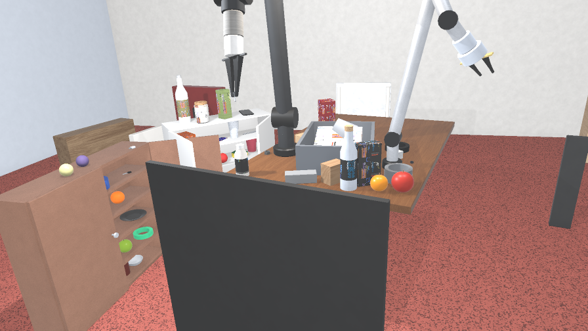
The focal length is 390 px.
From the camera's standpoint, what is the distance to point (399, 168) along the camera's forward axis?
1481 mm

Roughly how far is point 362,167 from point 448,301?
3.211 ft

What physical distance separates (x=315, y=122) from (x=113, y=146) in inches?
45.44

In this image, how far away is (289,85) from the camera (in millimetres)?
1670

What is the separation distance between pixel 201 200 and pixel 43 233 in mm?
847

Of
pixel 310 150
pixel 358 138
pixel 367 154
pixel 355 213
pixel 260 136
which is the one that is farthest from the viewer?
pixel 260 136

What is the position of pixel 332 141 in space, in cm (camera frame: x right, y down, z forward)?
(16.7, -10.4, 168.5)

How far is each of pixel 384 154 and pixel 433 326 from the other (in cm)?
81.0

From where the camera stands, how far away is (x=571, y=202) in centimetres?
242.2

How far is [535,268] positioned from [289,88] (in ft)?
5.448

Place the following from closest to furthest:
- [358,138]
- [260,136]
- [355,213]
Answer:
[355,213] < [358,138] < [260,136]

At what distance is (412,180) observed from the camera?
1321mm

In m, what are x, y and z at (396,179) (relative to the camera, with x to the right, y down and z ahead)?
(0.348, 0.048, 1.325)

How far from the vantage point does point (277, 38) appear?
1561 millimetres

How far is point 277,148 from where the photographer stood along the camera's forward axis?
1.766 meters

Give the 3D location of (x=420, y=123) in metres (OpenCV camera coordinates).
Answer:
(0.722, -0.242, 2.218)

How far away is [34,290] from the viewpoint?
5.460 ft

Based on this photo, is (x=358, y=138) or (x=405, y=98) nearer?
(x=405, y=98)

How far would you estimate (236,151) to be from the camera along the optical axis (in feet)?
5.006

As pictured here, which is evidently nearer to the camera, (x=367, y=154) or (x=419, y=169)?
(x=367, y=154)

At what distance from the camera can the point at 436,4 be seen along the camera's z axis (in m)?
1.274

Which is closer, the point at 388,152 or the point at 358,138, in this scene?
the point at 388,152

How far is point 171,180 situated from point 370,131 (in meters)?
0.984
